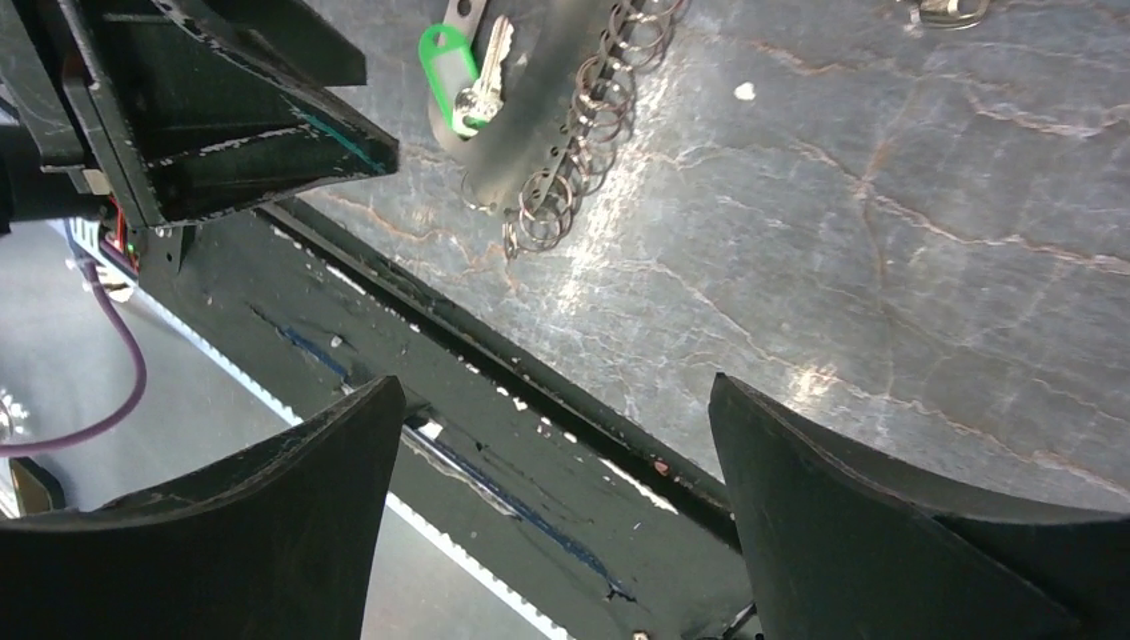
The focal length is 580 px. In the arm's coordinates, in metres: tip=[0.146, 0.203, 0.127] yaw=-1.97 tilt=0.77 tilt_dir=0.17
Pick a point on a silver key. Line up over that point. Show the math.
Silver key: at (476, 106)
Spot straight below the gripper: (680, 301)
Offset right in the picture ≈ -0.099 m
Offset up in the picture ≈ 0.084 m
Picture right, in the arm's axes = (cos(yaw), sin(yaw)) = (cos(-1.97), sin(-1.97)) = (-0.389, -0.921)
Picture up, in the arm's axes = (-sin(yaw), cos(yaw)) = (0.921, -0.389)
Move = offset right * picture right + offset up * picture up = -0.099 * (-0.389, -0.921) + 0.084 * (0.921, -0.389) = (0.116, 0.059) m
Goal = tip + move = (0.146, 0.203) + (0.116, 0.059) = (0.262, 0.262) m
Distance to move = sqrt(0.116^2 + 0.059^2) = 0.130 m
Lined up before the move (within 0.02 m)? 0.130 >= 0.02, so no
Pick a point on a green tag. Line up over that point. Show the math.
Green tag: at (445, 59)
Spot straight below the gripper: (680, 301)
Offset right in the picture ≈ -0.106 m
Offset up in the picture ≈ 0.104 m
Picture right, in the arm's axes = (cos(yaw), sin(yaw)) = (cos(-1.97), sin(-1.97)) = (-0.389, -0.921)
Picture up, in the arm's axes = (-sin(yaw), cos(yaw)) = (0.921, -0.389)
Move = offset right * picture right + offset up * picture up = -0.106 * (-0.389, -0.921) + 0.104 * (0.921, -0.389) = (0.137, 0.057) m
Goal = tip + move = (0.146, 0.203) + (0.137, 0.057) = (0.283, 0.260) m
Distance to move = sqrt(0.137^2 + 0.057^2) = 0.148 m
Lined up before the move (within 0.02 m)? 0.148 >= 0.02, so no
